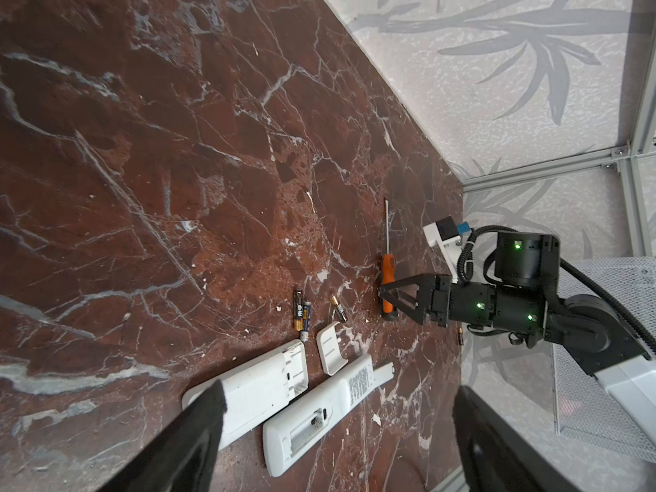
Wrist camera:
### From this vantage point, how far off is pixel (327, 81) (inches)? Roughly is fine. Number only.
16

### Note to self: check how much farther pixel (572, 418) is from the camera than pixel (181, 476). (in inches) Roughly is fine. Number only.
19

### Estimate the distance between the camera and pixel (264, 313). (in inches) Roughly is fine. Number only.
12

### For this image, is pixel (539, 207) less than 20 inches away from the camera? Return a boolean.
False

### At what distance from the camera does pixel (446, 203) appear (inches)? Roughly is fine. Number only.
28

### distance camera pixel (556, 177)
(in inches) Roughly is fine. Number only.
29

